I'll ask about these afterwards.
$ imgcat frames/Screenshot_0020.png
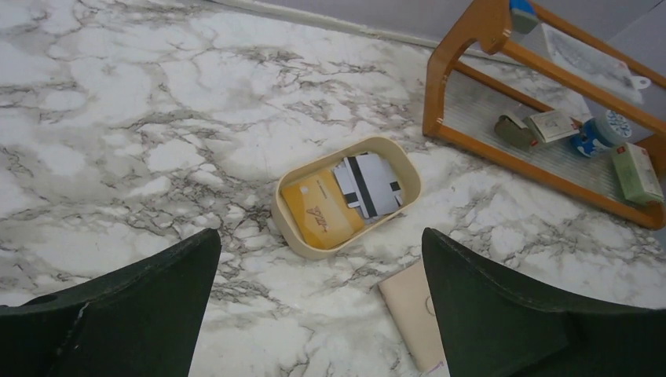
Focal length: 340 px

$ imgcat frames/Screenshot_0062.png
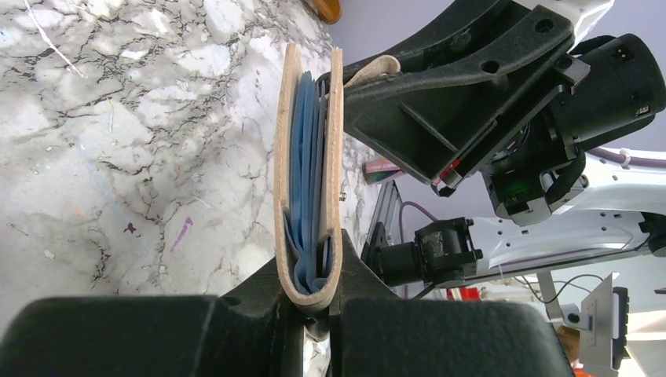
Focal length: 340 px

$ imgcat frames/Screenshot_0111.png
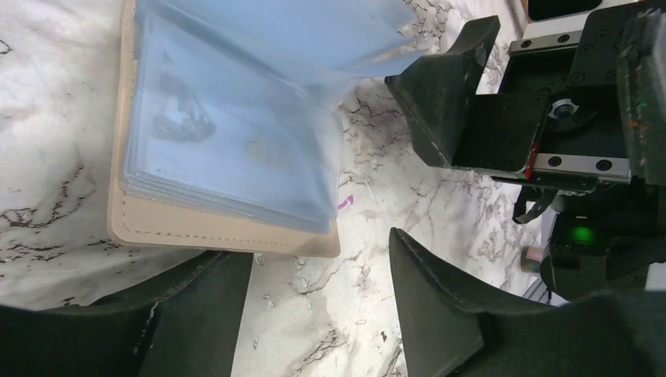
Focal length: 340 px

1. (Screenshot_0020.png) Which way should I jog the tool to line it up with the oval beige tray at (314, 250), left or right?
My answer: left.
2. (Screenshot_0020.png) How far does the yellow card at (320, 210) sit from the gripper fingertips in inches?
Something like 10.0 inches.
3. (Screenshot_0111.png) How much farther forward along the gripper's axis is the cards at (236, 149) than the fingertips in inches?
Roughly 0.7 inches.
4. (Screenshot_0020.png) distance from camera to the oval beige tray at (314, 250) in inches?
13.6 inches from the camera.
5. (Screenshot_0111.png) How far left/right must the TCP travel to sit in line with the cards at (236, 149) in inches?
Probably 1.3 inches to the left.
